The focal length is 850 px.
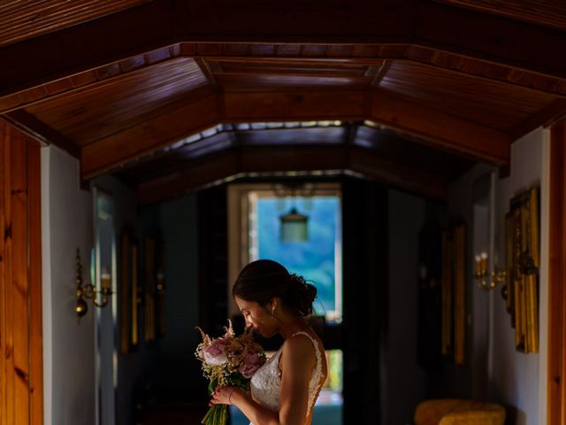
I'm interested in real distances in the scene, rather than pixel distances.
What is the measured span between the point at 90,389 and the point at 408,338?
5.21m

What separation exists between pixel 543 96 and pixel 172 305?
25.0 feet

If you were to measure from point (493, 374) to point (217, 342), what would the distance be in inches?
125

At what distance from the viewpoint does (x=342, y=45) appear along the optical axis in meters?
3.45

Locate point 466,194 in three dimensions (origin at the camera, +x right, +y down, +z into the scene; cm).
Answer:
(161, -16, 748)

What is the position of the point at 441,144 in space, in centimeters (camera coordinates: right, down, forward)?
(106, -45, 568)

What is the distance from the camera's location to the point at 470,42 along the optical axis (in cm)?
342

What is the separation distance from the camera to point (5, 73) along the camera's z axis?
3443 mm

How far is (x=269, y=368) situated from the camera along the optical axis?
3330mm

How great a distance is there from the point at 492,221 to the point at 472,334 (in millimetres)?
1366

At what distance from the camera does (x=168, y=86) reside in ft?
16.6

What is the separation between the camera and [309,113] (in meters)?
5.57

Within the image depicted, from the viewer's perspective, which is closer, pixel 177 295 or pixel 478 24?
pixel 478 24

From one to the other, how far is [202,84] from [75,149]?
0.93 m

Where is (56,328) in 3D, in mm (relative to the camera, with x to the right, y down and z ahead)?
(-1288, 660, 4844)

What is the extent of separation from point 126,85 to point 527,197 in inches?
91.3

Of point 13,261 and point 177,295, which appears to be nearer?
point 13,261

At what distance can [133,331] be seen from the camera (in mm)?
8102

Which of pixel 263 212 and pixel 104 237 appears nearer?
pixel 104 237

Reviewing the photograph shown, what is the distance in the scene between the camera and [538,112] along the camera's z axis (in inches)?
186

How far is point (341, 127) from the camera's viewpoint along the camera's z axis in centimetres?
707

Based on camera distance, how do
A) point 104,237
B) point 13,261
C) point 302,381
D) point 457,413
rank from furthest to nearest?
1. point 104,237
2. point 457,413
3. point 13,261
4. point 302,381

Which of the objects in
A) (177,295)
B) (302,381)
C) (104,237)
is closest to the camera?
(302,381)
